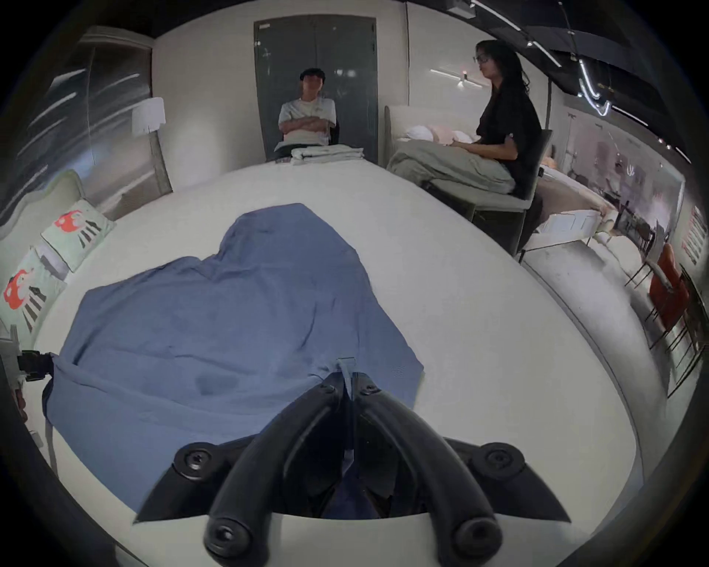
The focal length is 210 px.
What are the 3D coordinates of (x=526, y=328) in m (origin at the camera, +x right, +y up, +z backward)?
(0.191, -0.049, -0.179)

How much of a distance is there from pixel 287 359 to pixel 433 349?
0.407ft

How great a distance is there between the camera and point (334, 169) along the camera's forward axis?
0.647 meters

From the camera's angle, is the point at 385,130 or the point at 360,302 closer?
the point at 360,302

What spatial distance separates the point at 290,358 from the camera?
0.159m

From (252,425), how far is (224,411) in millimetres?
28

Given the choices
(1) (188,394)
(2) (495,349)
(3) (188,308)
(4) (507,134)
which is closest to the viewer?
(1) (188,394)

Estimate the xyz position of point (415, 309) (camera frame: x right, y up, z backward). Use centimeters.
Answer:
(6.2, -2.5, -20.5)

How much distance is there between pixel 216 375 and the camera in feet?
0.468

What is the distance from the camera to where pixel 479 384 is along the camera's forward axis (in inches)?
5.65

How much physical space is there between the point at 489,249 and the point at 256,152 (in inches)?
106.96

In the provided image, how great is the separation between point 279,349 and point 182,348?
11.3 cm

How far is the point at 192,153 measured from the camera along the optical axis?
5.596 feet

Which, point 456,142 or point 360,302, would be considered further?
point 456,142

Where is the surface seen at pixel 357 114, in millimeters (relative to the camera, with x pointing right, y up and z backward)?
(38, 2108, -2045)

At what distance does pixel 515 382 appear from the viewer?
0.139 meters

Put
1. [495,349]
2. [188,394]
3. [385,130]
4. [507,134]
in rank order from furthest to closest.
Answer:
[385,130]
[507,134]
[495,349]
[188,394]

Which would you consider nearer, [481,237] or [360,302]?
[360,302]

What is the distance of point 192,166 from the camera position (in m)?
1.806

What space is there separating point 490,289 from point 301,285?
8.89 inches

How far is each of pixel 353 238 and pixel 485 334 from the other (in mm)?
216

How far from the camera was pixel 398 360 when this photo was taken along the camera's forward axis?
16.2 cm

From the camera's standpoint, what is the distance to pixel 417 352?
170mm
